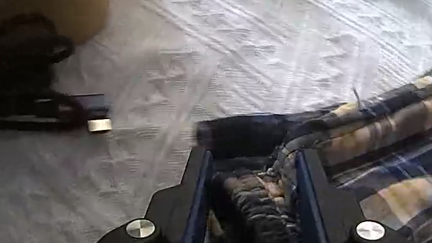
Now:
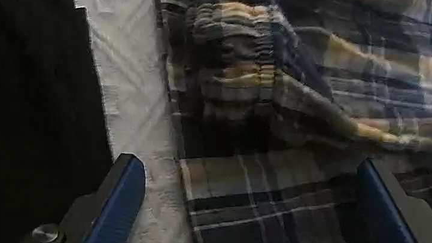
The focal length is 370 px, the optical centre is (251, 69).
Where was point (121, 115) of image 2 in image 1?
out of view
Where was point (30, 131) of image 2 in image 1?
out of view
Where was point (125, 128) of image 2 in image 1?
out of view
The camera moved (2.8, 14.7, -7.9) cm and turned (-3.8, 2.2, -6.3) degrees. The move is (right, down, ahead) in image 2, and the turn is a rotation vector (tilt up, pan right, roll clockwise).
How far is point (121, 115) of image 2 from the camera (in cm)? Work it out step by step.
Same point in image 1: out of view, so can't triangulate
Depth: about 13.4 cm
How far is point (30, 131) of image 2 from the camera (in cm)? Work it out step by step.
Same point in image 1: out of view, so can't triangulate
Depth: about 10.6 cm
